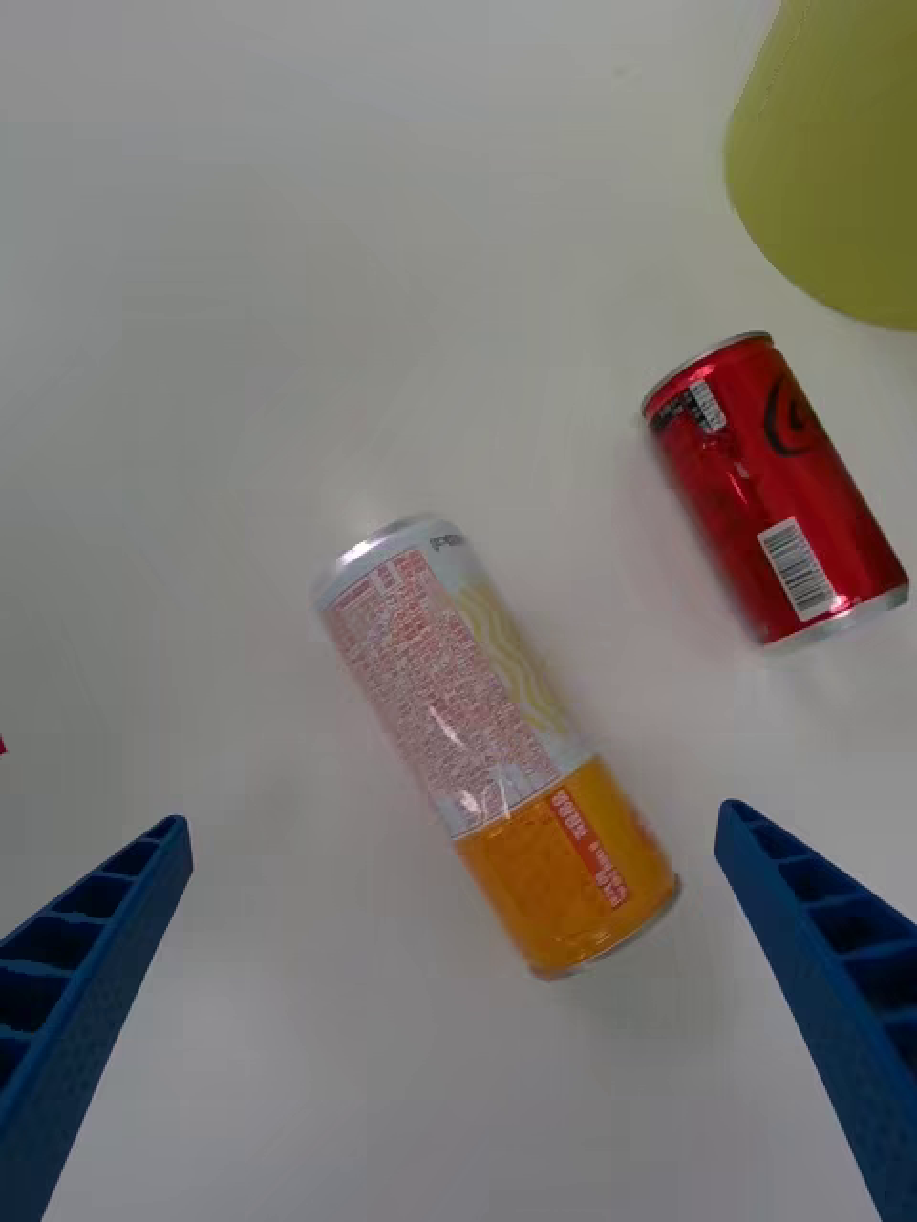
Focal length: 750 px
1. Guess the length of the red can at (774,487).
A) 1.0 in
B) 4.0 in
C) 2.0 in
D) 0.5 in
B
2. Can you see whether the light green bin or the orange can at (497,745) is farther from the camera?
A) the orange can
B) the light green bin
B
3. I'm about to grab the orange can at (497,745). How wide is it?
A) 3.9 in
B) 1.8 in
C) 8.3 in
B
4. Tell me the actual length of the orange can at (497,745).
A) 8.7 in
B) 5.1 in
B
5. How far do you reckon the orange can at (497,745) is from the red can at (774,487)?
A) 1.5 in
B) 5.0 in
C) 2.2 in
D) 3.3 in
B
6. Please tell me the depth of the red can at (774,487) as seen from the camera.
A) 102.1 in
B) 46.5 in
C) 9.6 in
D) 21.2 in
C
